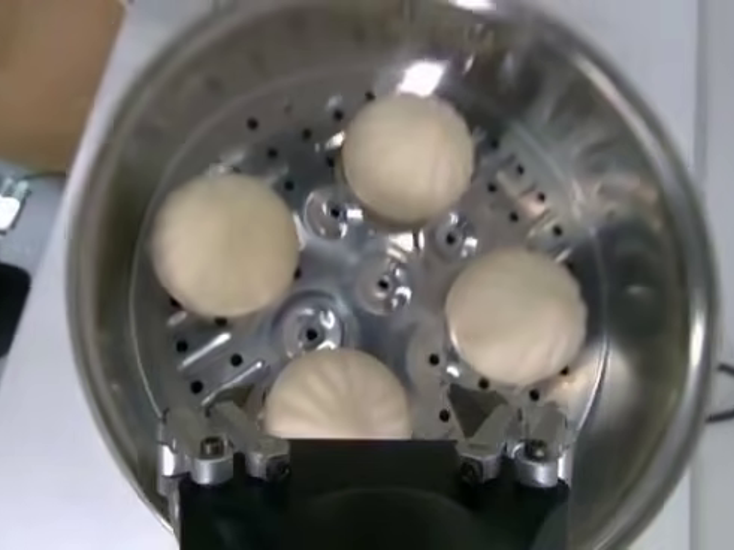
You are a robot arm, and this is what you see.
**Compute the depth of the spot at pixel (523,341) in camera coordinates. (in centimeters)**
~25.1cm

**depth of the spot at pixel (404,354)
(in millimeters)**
~278mm

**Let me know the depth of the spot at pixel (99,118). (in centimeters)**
~42.6cm

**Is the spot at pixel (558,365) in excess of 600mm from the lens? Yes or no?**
no

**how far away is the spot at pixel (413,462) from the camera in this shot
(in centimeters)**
~15.2cm

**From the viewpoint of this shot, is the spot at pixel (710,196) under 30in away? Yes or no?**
yes

